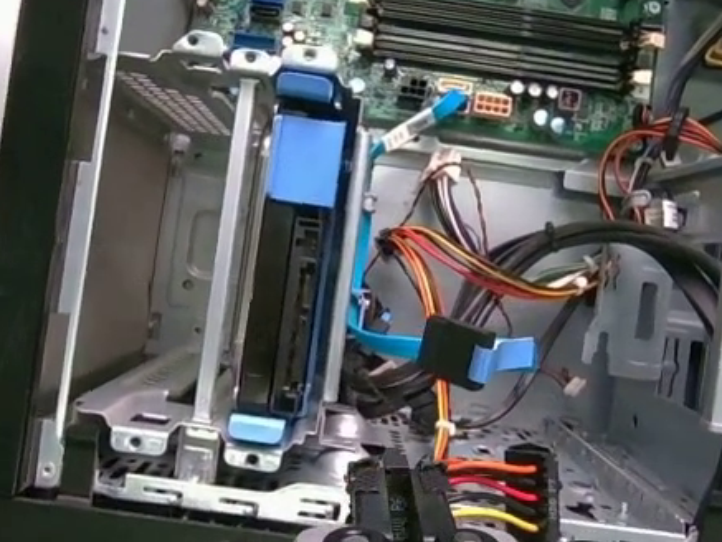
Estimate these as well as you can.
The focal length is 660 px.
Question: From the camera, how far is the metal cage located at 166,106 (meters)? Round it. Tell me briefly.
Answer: 0.28 metres or so.

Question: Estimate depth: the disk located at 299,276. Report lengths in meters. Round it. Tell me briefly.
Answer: Looks like 0.21 metres.

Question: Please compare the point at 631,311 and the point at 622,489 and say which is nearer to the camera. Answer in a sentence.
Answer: I'd say the point at 622,489.

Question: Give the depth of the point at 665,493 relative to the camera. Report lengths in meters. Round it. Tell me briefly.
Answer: Approximately 0.28 metres.

